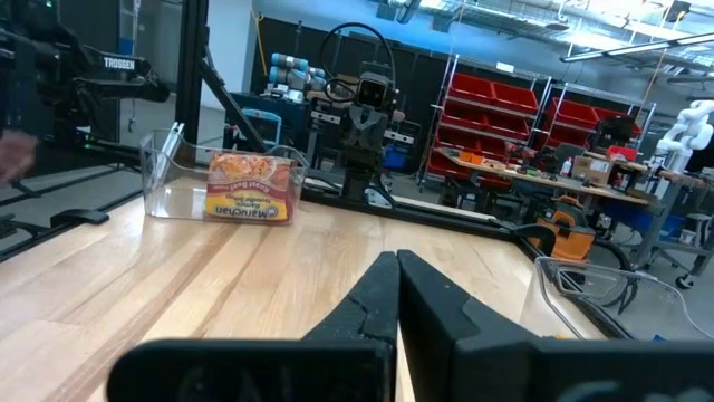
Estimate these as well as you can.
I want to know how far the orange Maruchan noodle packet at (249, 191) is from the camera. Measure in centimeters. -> around 55.4 centimeters
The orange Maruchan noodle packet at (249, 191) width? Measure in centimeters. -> around 12.9 centimeters
